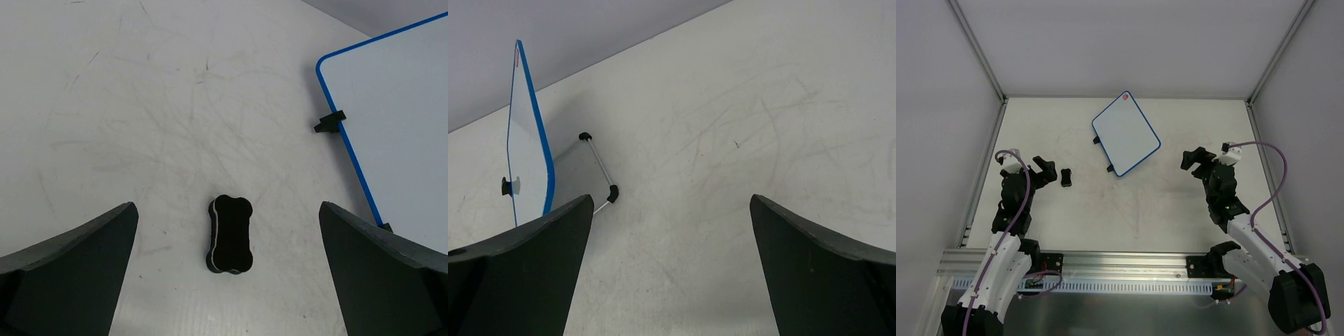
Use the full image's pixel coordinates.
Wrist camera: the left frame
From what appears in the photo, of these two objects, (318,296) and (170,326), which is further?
(318,296)

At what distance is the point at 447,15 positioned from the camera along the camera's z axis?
15.44 inches

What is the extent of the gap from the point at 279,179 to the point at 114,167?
0.585ft

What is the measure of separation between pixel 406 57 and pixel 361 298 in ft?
1.271

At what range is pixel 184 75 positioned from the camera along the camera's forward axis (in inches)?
14.40

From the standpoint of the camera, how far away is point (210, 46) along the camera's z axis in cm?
40.1

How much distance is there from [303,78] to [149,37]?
217mm

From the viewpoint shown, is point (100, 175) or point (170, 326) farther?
point (100, 175)

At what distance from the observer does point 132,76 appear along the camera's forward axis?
339 millimetres

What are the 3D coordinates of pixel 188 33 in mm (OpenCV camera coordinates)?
(-44, -170, 396)

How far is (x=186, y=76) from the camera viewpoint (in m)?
0.366

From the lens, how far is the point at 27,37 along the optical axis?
1.024 feet

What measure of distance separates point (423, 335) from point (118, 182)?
26.1 cm

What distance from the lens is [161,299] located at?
260 mm

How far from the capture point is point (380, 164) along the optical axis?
1.198 feet

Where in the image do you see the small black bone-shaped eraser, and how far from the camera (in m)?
(231, 234), 0.286 m

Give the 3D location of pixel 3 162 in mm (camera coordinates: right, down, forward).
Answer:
(-182, -5, 259)

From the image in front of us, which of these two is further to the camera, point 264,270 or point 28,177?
point 264,270
